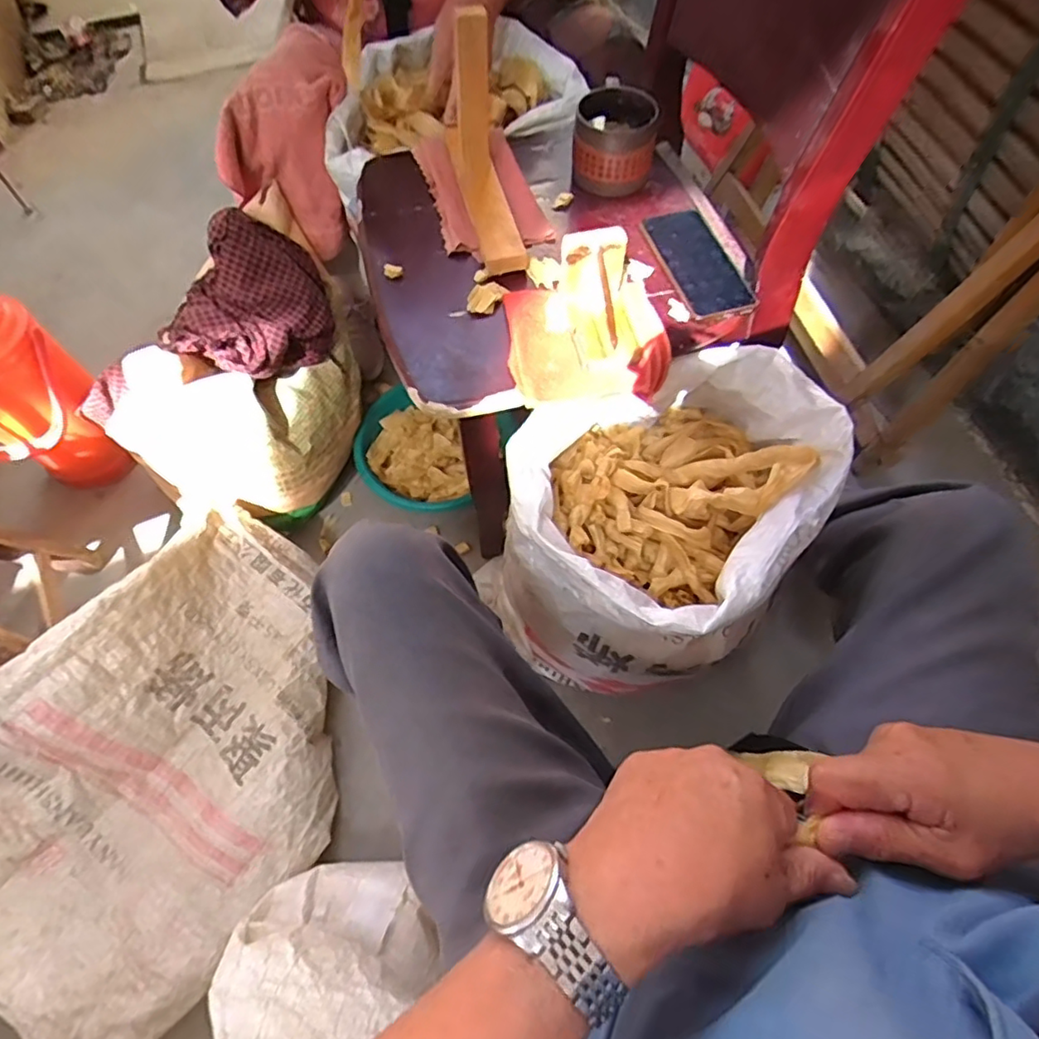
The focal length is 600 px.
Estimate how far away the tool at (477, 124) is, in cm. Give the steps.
Edges: (459, 10), (503, 275)
Physical size parallel to the image plane ≈ 28.6 cm
Size in the image = √((503 − 459)² + (275 − 10)²) = 269 px
Distance = focal length × physical size / size in the image = 600 × 28.6 / 269 = 63.8 cm
